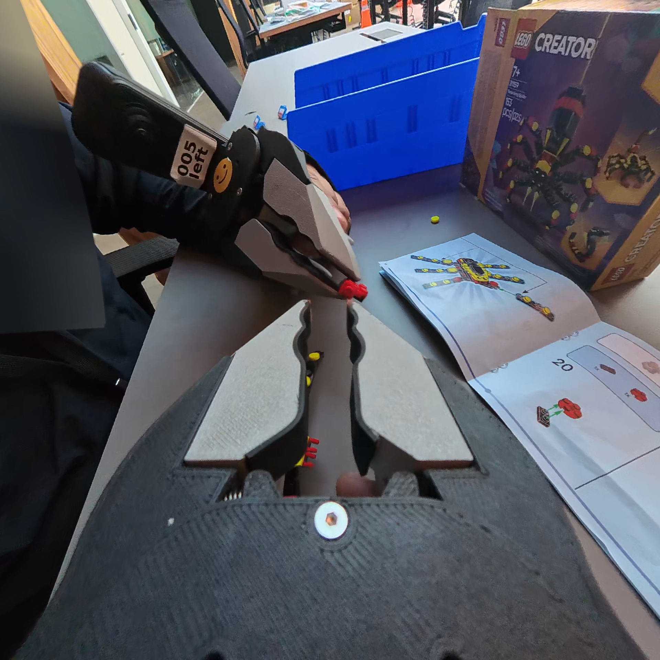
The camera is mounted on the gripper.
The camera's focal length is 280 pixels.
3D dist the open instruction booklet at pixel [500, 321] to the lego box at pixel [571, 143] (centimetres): 12.8
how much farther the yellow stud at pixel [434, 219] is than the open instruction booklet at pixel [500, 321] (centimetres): 10.2
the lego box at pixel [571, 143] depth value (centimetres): 18.6
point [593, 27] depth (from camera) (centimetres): 15.5
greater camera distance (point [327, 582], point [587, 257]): point [587, 257]
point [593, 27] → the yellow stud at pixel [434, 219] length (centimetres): 15.3
